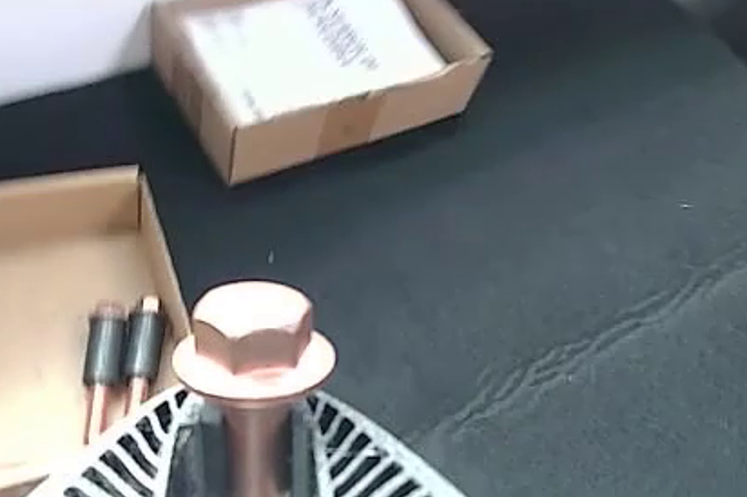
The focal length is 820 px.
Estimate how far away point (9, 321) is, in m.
0.482
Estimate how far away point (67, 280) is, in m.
0.505
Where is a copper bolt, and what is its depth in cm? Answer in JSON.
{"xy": [252, 354], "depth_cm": 11.7}
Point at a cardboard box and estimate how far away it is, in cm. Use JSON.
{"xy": [276, 144], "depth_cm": 56.2}
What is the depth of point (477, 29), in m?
0.732
